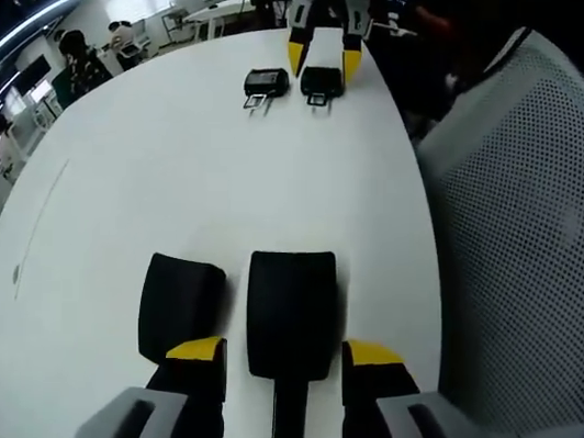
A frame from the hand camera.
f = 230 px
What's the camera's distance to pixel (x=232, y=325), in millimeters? 142 millimeters.
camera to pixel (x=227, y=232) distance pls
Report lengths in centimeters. 17.6 centimeters.
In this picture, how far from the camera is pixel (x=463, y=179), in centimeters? 16.0 centimeters.
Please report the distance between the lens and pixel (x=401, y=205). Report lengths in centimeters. 17.6 centimeters.
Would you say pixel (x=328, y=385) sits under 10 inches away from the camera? Yes.
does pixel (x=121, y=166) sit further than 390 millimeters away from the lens No.
